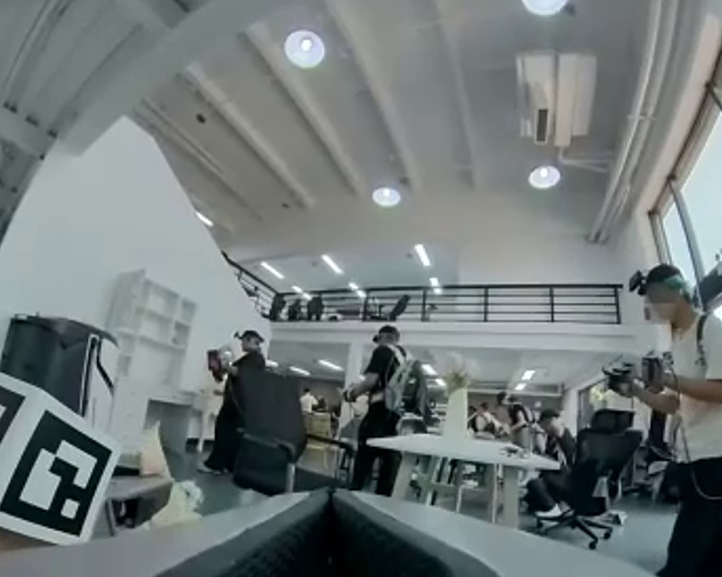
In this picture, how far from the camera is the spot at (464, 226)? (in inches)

Roughly 232.6 in.

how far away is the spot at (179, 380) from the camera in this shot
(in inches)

Looks like 131.9 in.

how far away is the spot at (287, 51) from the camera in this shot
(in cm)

About 343.1 cm from the camera.

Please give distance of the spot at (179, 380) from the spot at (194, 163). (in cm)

~457.3 cm

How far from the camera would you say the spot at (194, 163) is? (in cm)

584.9 cm, roughly.

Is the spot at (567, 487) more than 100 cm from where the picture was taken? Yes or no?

Yes.

